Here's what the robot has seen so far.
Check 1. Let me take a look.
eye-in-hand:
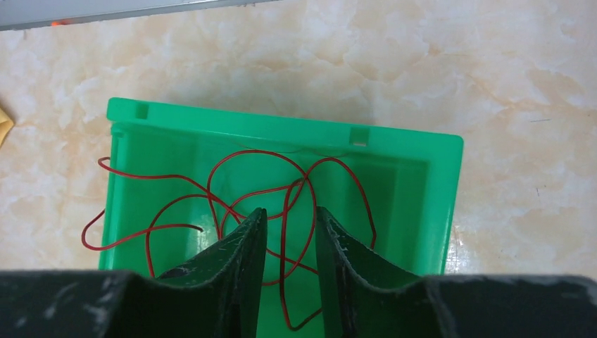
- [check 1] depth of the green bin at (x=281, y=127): 4.5 inches
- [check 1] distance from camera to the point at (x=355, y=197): 7.3 inches
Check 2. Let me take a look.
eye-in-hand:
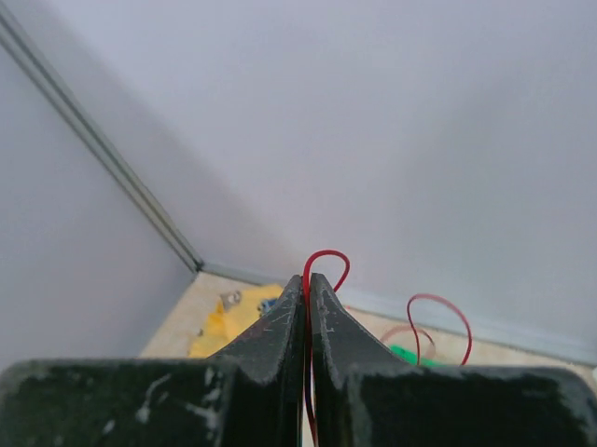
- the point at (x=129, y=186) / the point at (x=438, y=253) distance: 23.7 inches
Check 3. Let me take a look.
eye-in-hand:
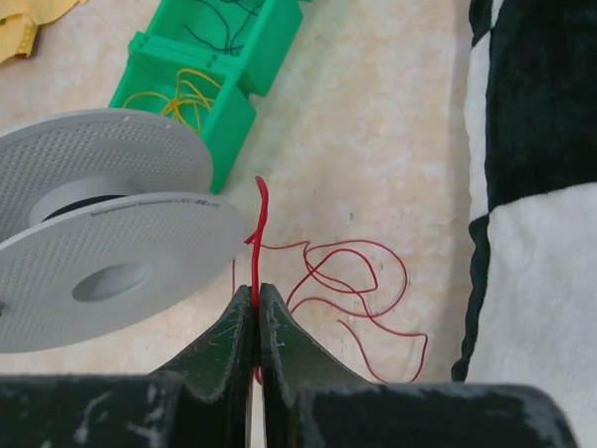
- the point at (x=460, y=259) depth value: 15.2 inches
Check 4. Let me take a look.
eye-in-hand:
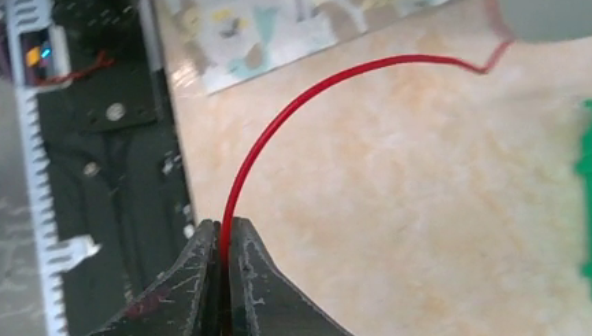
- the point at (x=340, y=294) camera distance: 19.6 inches
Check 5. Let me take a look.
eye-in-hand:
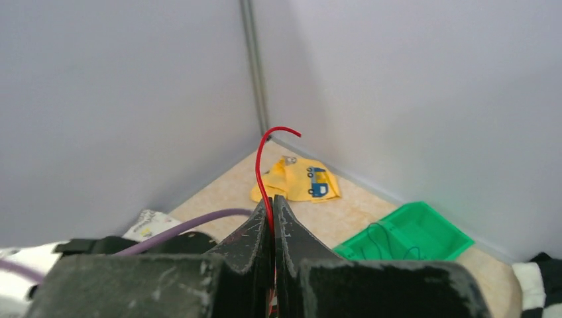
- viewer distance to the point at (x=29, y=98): 21.5 inches
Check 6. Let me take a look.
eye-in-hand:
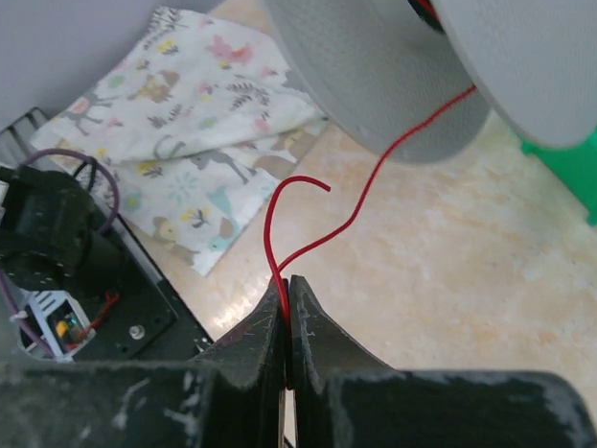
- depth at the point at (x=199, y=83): 21.0 inches
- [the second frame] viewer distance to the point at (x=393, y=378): 1.2 inches
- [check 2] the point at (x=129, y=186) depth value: 32.3 inches
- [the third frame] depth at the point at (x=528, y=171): 10.2 inches
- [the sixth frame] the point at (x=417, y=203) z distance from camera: 15.9 inches
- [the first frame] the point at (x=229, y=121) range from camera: 4.7 inches
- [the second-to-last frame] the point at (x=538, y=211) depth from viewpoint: 22.9 inches
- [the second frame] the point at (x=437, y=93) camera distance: 15.7 inches
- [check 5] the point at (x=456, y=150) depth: 24.9 inches
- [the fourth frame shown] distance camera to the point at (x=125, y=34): 19.4 inches
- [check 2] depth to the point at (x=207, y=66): 20.4 inches
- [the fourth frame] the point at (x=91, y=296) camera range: 18.3 inches
